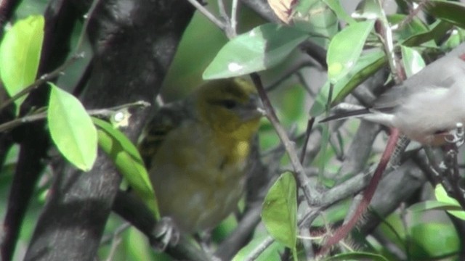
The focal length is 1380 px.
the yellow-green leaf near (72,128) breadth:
0.020m
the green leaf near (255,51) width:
0.021m
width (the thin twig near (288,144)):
0.005m
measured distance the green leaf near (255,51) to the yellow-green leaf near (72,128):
0.127m
